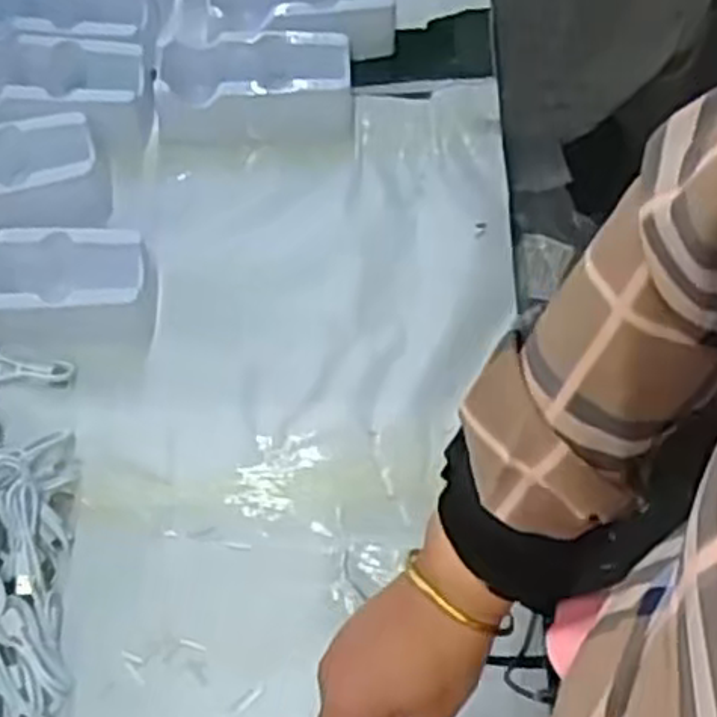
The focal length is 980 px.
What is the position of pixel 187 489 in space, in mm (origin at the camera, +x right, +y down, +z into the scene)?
(-120, 93, 688)

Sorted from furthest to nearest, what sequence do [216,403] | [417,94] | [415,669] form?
[417,94], [216,403], [415,669]

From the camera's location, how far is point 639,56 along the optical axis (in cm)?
124.2

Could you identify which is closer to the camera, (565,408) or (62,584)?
(565,408)

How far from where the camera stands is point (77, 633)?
637 mm

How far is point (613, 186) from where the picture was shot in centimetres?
137.2

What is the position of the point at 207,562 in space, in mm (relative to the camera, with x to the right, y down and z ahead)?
(-103, 139, 666)

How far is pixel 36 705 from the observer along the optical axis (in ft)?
1.991

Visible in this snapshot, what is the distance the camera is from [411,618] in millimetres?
491

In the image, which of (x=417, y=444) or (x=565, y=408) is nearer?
(x=565, y=408)

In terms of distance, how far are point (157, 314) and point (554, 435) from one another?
0.395 meters

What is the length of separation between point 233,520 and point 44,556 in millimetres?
129

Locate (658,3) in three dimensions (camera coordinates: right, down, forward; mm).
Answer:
(355, -419, 1186)

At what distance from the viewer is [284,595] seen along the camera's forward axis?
2.153ft

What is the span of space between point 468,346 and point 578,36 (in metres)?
0.614

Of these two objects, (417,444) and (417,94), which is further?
(417,94)

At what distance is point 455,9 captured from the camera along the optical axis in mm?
904

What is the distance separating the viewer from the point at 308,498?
0.683 m

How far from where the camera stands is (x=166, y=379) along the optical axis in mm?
720

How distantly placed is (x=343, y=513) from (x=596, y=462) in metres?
0.278

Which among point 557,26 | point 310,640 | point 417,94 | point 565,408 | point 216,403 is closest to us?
point 565,408

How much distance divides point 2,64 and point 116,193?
0.521ft

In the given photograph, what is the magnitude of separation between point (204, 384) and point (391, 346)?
142 mm
